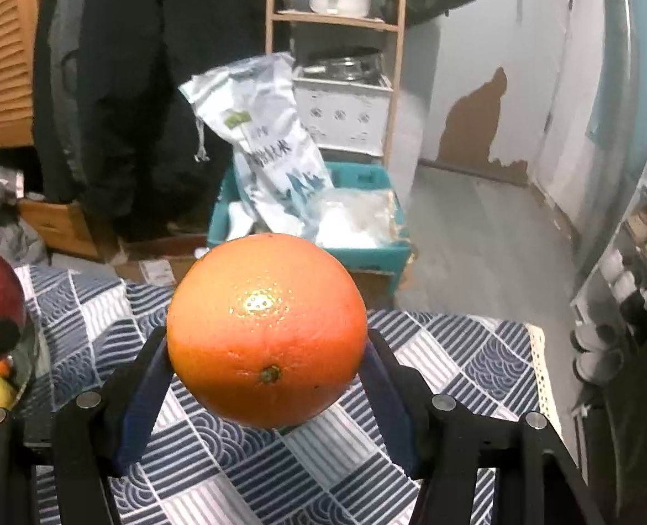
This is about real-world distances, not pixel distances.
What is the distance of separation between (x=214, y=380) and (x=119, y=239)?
1.052 metres

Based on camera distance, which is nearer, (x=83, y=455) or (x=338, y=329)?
(x=83, y=455)

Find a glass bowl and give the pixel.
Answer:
[29, 360]

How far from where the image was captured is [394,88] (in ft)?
2.175

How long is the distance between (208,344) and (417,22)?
0.907 m

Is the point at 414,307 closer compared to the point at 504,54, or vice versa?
the point at 414,307

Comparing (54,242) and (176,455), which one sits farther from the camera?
(54,242)

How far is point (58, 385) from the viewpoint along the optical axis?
294 millimetres

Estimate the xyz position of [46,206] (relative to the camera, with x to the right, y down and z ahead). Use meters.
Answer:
(-0.824, -0.164, 0.768)

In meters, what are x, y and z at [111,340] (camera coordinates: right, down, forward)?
(-0.247, 0.097, 0.342)

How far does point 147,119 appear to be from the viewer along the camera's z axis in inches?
21.86

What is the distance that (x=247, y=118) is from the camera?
0.535 metres

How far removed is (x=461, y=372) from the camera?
393 millimetres

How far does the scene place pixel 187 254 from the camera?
2.631ft

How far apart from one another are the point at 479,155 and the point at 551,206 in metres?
0.474

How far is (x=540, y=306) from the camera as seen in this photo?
1004mm

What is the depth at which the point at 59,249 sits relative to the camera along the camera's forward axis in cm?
87.7

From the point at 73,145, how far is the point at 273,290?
27.67 inches
